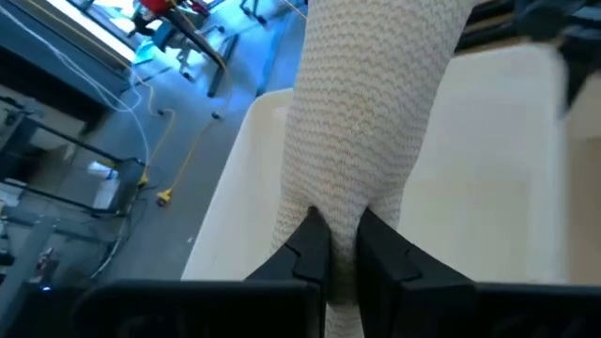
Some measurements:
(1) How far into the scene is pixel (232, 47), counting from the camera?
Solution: The depth is 9.7 ft.
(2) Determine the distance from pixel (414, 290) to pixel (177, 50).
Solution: roughly 13.0 ft
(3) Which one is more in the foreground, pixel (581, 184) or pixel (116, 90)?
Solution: The nearer one is pixel (581, 184).
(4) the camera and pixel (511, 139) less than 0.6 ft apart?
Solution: No.
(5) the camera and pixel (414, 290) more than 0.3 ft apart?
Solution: No.
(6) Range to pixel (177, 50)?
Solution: Its depth is about 11.4 ft.
